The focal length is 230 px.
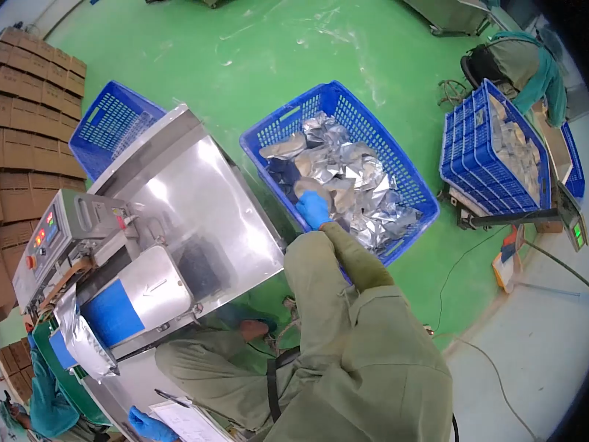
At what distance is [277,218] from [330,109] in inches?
21.25

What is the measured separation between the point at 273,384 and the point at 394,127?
4.153ft

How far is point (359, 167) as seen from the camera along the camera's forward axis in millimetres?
802

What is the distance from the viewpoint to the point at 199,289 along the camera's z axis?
530 millimetres

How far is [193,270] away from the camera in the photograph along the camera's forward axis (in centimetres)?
54.1

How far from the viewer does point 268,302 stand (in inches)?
39.02

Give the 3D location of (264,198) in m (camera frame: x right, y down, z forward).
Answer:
(-0.134, -0.101, 1.030)

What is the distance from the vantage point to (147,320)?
39.3 centimetres

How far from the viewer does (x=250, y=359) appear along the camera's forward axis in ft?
3.034

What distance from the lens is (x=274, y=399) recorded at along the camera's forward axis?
44.0cm

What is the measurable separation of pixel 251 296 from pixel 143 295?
2.103 feet

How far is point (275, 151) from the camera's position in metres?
0.867

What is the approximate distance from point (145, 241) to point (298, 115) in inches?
26.22

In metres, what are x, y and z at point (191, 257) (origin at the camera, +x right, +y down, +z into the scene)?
(-0.270, 0.096, 0.551)

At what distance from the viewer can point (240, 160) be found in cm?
103.3

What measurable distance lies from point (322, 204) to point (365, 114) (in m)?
0.354

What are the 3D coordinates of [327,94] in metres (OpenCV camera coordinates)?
(0.133, -0.461, 0.729)
